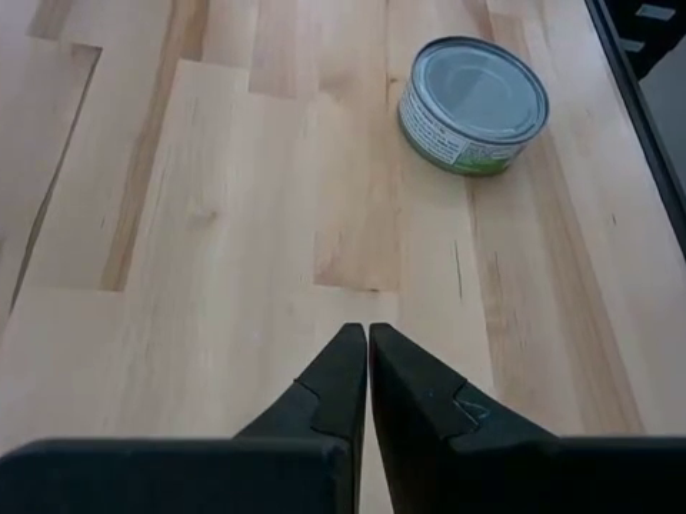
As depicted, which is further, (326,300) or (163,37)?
(163,37)

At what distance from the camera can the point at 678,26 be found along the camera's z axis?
22.47 inches

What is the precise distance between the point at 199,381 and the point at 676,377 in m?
0.24

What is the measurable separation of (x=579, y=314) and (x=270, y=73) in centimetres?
23.1

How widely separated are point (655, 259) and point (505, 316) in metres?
0.12

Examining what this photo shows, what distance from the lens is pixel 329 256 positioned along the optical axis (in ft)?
0.78

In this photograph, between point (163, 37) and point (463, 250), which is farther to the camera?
point (163, 37)

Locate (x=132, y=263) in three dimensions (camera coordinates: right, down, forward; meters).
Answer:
(-0.100, 0.003, 0.214)

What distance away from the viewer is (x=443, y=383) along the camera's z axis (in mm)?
74

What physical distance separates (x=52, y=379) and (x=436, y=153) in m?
0.23

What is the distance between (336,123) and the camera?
0.28m

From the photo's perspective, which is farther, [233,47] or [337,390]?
[233,47]

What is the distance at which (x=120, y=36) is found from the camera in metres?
0.28

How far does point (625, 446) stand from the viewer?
0.116 feet

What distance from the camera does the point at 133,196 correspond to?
0.23 metres

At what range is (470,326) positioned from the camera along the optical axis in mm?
238

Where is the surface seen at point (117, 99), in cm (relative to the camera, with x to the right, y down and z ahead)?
(-12.7, -8.9, 25.6)
